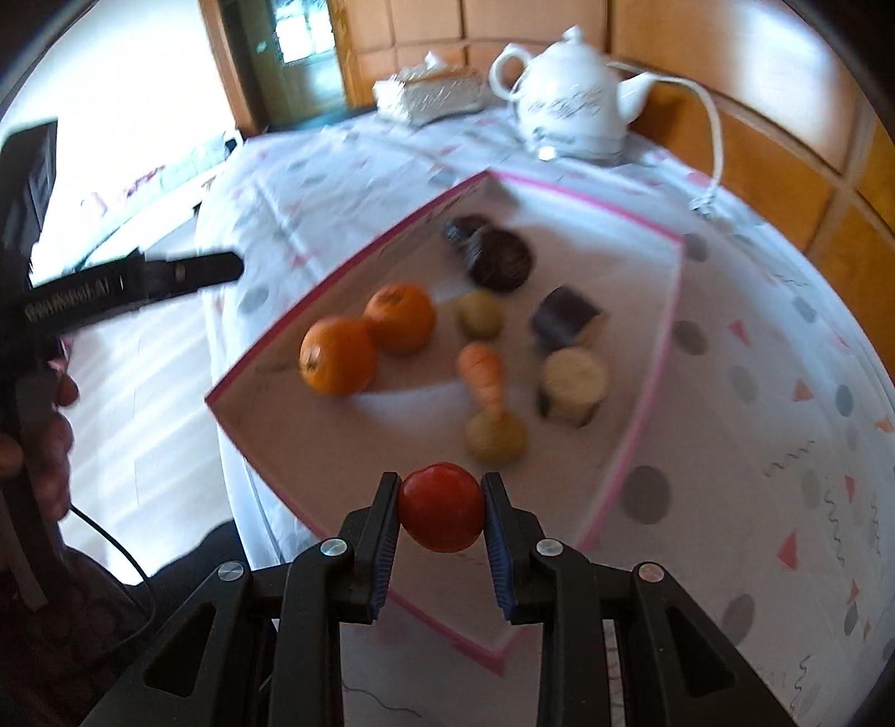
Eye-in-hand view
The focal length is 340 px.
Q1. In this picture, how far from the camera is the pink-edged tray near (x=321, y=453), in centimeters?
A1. Roughly 16.6 cm

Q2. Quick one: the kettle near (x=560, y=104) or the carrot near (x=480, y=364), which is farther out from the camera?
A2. The kettle

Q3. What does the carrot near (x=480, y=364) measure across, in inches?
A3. Roughly 0.7 in

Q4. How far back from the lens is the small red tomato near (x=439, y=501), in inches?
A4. Roughly 3.9 in

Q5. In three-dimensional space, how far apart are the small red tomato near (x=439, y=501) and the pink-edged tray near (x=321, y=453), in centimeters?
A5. Roughly 9.0 cm

